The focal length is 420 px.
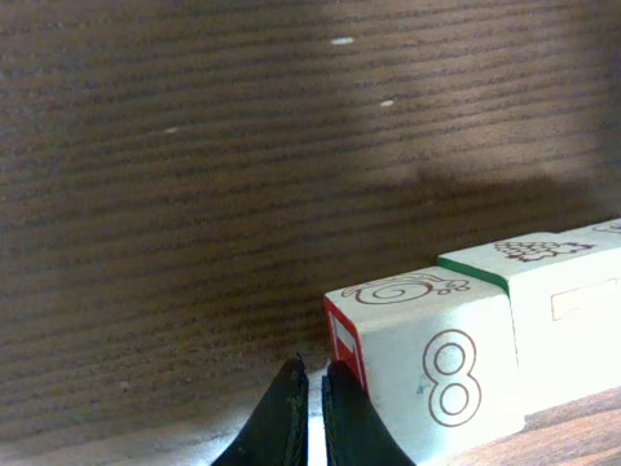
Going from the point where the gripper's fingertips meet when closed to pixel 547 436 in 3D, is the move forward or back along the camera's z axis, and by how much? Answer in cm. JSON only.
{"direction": "forward", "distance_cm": 2.5}

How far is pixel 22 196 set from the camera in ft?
0.293

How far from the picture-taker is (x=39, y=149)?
3.51 inches

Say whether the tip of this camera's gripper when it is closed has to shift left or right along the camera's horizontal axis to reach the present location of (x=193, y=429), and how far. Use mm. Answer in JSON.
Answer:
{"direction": "left", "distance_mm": 29}

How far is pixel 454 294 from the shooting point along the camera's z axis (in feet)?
0.276

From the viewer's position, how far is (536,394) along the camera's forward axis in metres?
0.082

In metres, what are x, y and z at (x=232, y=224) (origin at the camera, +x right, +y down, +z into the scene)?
(-0.018, -0.002, 0.098)

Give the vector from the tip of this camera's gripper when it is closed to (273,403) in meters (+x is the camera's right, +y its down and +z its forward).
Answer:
(-0.007, -0.005, -0.023)

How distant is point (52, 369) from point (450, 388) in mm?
86

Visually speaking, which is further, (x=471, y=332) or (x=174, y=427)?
(x=174, y=427)

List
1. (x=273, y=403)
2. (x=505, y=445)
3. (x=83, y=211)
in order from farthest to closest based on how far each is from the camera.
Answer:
(x=505, y=445) → (x=83, y=211) → (x=273, y=403)

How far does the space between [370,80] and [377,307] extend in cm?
5.4

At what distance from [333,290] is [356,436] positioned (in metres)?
0.046

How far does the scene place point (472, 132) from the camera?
0.350ft

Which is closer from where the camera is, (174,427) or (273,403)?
(273,403)

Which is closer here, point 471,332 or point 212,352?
point 471,332

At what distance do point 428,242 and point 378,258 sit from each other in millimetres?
14

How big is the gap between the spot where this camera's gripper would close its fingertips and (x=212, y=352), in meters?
0.025

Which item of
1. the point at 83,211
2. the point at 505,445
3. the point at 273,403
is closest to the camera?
the point at 273,403

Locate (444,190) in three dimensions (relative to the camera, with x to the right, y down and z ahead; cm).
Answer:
(3.4, -1.1, 10.7)

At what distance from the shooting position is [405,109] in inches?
4.05

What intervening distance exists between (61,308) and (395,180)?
82 millimetres

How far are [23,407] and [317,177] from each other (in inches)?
3.30

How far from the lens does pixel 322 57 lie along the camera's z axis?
98 mm

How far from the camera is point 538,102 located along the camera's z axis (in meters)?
0.109

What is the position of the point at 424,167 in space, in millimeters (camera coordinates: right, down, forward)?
(29, -16, 105)

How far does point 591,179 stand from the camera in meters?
0.115
